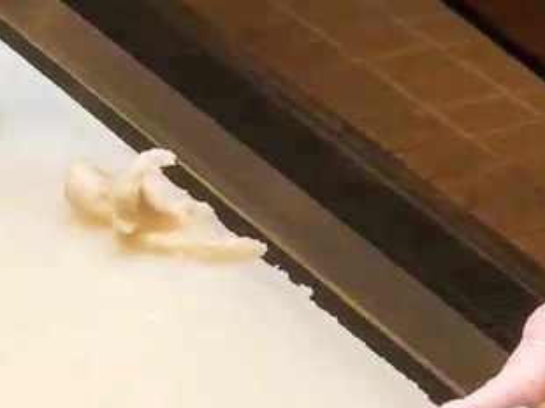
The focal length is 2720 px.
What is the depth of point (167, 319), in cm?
129.9
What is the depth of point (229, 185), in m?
1.411
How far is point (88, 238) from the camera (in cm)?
136.6
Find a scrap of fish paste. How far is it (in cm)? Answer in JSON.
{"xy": [153, 210], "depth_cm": 135.4}
